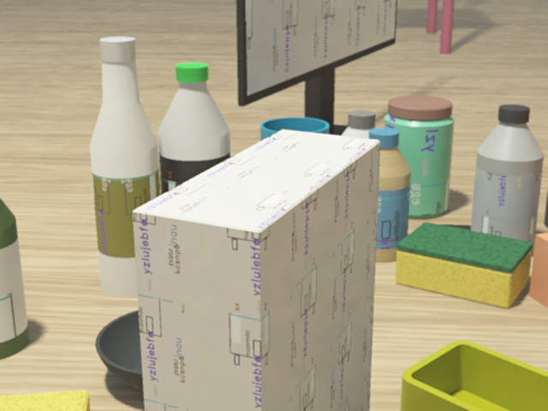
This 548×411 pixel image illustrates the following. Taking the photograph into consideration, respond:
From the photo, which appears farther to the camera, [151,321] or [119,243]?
[119,243]

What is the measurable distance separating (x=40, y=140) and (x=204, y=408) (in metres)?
1.011

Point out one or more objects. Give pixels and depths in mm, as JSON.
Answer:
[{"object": "monitor", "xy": [306, 47], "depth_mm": 1115}, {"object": "sponge", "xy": [464, 264], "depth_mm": 753}]

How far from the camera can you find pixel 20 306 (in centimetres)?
66.8

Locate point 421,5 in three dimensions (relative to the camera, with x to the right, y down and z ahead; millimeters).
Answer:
(567, -767, 3209)

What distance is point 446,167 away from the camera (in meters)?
0.953

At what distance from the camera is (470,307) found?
74.7 cm

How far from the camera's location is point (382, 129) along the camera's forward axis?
0.835 meters

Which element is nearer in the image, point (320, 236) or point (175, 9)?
point (320, 236)

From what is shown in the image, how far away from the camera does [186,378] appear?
366 millimetres

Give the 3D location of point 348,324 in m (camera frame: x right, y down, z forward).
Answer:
(0.040, 0.064, 0.450)

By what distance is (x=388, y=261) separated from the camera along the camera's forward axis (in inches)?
33.20

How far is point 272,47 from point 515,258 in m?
0.425

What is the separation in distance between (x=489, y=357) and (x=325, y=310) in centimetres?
22.4

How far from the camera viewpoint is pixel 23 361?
0.659m

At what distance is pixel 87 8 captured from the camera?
3151mm

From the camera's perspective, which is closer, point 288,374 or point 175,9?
point 288,374

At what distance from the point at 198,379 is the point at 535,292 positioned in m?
0.480
